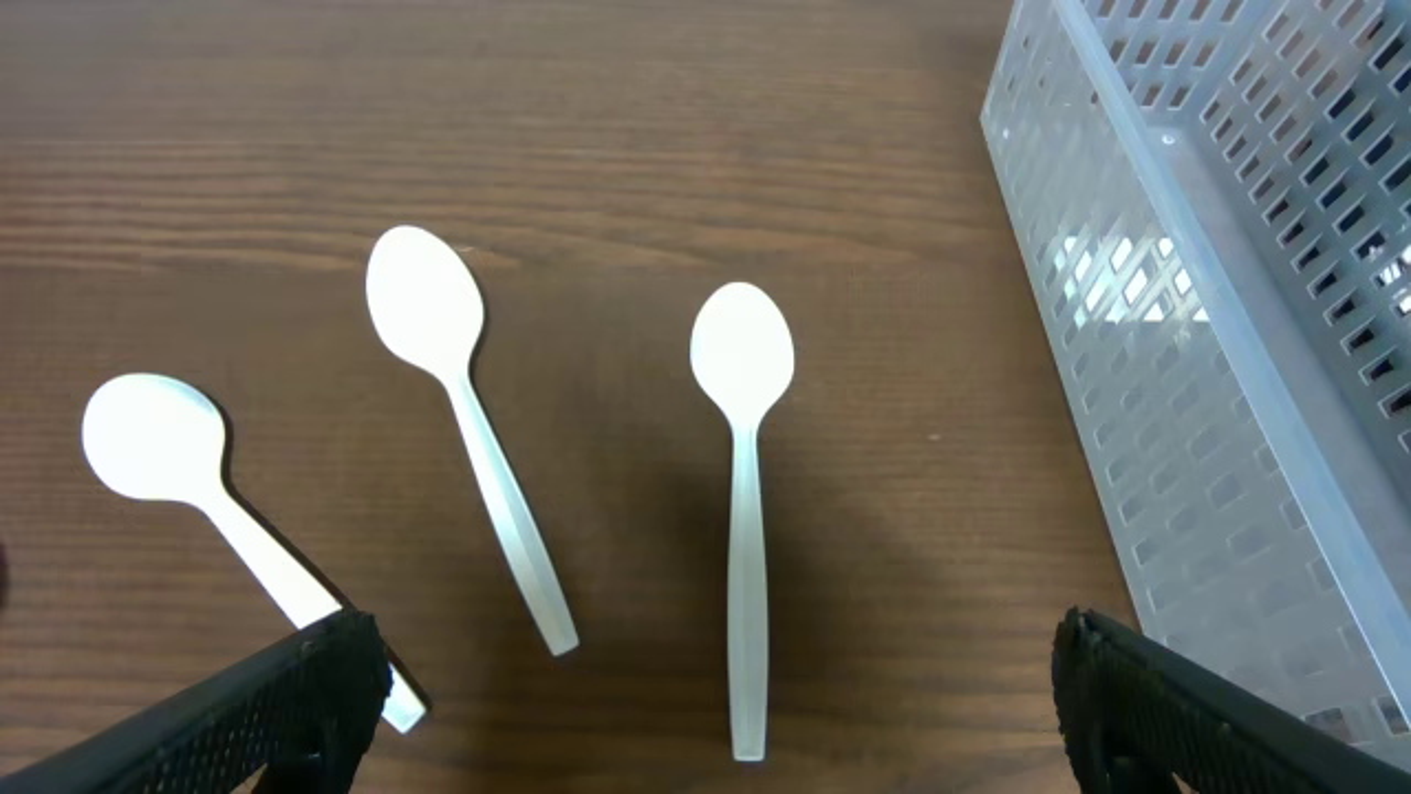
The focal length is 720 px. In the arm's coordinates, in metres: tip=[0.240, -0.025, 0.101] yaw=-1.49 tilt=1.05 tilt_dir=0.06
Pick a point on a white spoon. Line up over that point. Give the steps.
White spoon: at (155, 426)
Where the gripper would land: (684, 765)
Error right in the image ≈ -0.178 m
Error up in the image ≈ 0.096 m
Image right, in the arm's axes = (cos(yaw), sin(yaw)) = (cos(-1.49), sin(-1.49)) = (0.081, -0.997)
Image up, in the arm's axes = (-sin(yaw), cos(yaw)) = (0.997, 0.081)
Move = error right × image right + error up × image up = -0.178 × (0.081, -0.997) + 0.096 × (0.997, 0.081) = (0.081, 0.185) m
New position = tip + move = (0.240, -0.025) + (0.081, 0.185) = (0.321, 0.160) m
Distance to move = √(0.081² + 0.185²) = 0.202 m
Lined up already (within 0.02 m)? 0.202 ≥ 0.02, so no
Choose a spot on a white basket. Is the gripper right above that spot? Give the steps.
White basket: at (1198, 120)
Where the gripper would land: (684, 765)
Error right in the image ≈ 0.235 m
Error up in the image ≈ 0.276 m
Image right, in the arm's axes = (cos(yaw), sin(yaw)) = (cos(-1.49), sin(-1.49)) = (0.081, -0.997)
Image up, in the arm's axes = (-sin(yaw), cos(yaw)) = (0.997, 0.081)
Move = error right × image right + error up × image up = 0.235 × (0.081, -0.997) + 0.276 × (0.997, 0.081) = (0.294, -0.212) m
New position = tip + move = (0.240, -0.025) + (0.294, -0.212) = (0.534, -0.237) m
Distance to move = √(0.294² + (-0.212)²) = 0.362 m
Lined up (within 0.02 m)? 0.362 ≥ 0.02, so no
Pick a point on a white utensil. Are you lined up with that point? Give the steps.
White utensil: at (424, 296)
Where the gripper would land: (684, 765)
Error right in the image ≈ -0.100 m
Error up in the image ≈ 0.152 m
Image right, in the arm's axes = (cos(yaw), sin(yaw)) = (cos(-1.49), sin(-1.49)) = (0.081, -0.997)
Image up, in the arm's axes = (-sin(yaw), cos(yaw)) = (0.997, 0.081)
Move = error right × image right + error up × image up = -0.100 × (0.081, -0.997) + 0.152 × (0.997, 0.081) = (0.143, 0.112) m
New position = tip + move = (0.240, -0.025) + (0.143, 0.112) = (0.383, 0.087) m
Distance to move = √(0.143² + 0.112²) = 0.182 m
Lined up (within 0.02 m)? 0.182 ≥ 0.02, so no
